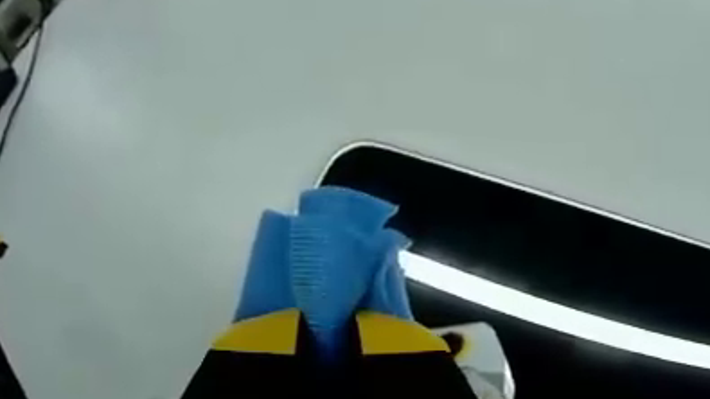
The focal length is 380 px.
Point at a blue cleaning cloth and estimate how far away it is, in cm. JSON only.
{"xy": [320, 261], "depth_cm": 10.8}
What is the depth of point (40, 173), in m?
0.255
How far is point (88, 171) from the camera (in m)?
0.231
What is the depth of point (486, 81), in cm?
16.3
